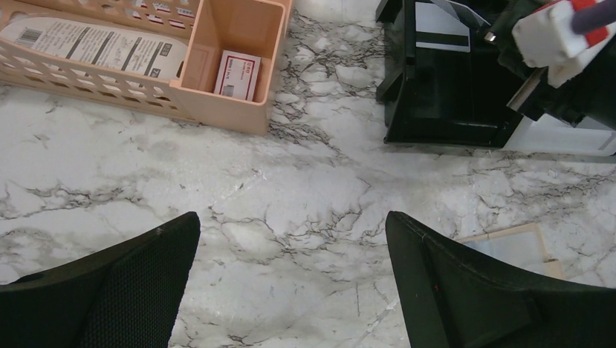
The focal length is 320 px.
Give me the depth of point (418,43). Answer in cm. -> It's roughly 35.0cm from the lens.
What distance separates point (81,225) from the camera? Answer in cm. -> 29.2cm from the camera.
Estimate depth: point (202,133). Answer in cm. -> 31.6cm, roughly.
At what distance from the camera does point (328,84) appear? Answer in cm. -> I'd say 33.7cm.
Say the depth of point (215,220). Answer in cm. -> About 30.5cm from the camera.
Looking at this photo, what's the depth of point (125,136)? Answer in cm. -> That's 30.8cm.
Where along the depth axis is point (449,317), counting from the camera? Answer in cm. -> Looks like 8.6cm.
Please determine how far apart point (125,136) and point (215,220) are. Answer in cm. -> Roughly 11.9cm in a straight line.
